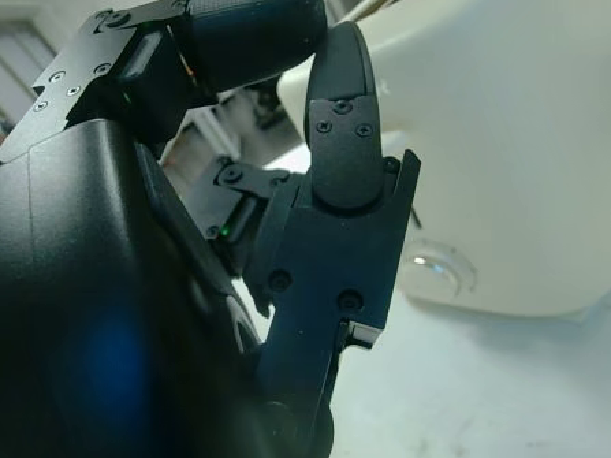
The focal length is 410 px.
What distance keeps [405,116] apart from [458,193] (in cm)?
4.0

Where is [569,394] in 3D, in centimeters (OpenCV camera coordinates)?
(11.0, 6.9, 18.1)

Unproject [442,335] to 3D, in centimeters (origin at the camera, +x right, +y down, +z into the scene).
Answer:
(7.5, 5.9, 23.3)

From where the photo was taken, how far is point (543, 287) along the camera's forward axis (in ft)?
0.62

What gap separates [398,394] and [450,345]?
0.126ft

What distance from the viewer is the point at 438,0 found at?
0.495ft

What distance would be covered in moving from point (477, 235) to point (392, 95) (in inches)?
2.84

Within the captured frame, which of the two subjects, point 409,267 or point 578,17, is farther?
point 409,267

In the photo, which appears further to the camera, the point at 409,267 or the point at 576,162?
the point at 409,267

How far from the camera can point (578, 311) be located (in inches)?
8.11

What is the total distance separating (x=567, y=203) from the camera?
173 mm

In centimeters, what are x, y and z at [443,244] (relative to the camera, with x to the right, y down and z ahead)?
(6.4, 0.7, 19.8)

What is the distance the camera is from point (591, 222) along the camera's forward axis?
0.591 ft

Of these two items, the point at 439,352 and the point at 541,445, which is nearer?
the point at 541,445

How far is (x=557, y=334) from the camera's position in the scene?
20.3 cm

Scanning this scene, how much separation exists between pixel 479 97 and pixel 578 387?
12.8 centimetres

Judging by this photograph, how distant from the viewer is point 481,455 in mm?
179

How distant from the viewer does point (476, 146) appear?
0.531ft

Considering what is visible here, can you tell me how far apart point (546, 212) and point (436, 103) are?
0.208 feet

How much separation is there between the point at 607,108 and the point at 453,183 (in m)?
0.07

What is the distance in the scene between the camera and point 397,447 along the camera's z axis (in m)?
0.20
